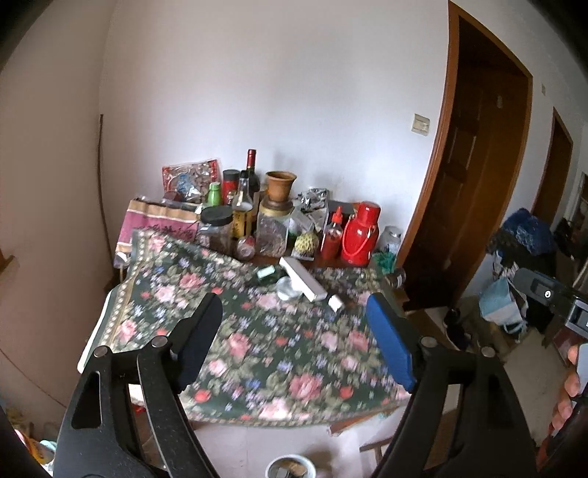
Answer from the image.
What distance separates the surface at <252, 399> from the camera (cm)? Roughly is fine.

31 cm

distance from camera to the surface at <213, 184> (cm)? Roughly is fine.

71 cm

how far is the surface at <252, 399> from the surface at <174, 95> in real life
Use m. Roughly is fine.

0.95 m

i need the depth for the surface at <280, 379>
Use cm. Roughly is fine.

35 cm

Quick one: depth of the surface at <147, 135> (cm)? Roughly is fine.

70 cm

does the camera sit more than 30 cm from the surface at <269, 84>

yes

